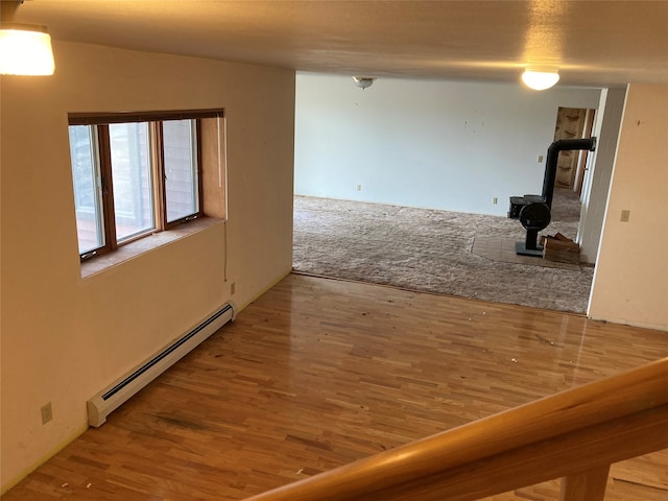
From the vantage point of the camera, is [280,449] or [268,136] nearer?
[280,449]

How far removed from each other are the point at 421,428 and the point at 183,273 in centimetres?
206

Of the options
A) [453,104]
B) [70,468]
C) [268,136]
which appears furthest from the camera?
[453,104]

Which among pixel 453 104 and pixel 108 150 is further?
pixel 453 104

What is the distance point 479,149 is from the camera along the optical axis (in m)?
9.12

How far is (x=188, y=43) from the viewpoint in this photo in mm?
2518

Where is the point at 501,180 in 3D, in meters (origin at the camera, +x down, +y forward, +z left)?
(-1.23, 9.12, -2.93)

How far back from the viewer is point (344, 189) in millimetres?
10062

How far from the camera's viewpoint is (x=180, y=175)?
427 centimetres

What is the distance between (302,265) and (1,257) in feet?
13.1

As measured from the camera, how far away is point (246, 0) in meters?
1.22

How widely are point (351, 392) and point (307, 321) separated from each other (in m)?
1.20

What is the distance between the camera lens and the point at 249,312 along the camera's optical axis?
4.84 m

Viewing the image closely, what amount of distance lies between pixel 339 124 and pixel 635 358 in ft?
22.4

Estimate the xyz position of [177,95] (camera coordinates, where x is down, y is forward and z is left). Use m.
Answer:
(-1.06, 3.56, 1.07)

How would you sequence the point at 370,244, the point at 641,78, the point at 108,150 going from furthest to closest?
the point at 370,244 → the point at 641,78 → the point at 108,150

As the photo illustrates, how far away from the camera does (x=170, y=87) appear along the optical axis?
137 inches

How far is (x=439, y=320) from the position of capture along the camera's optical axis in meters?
4.77

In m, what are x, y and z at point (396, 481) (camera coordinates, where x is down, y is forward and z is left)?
(0.24, 0.53, -0.06)

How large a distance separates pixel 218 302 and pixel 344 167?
5.93m

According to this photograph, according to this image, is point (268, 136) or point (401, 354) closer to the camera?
point (401, 354)

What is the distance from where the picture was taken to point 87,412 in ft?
10.1

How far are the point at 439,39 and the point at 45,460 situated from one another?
285 centimetres
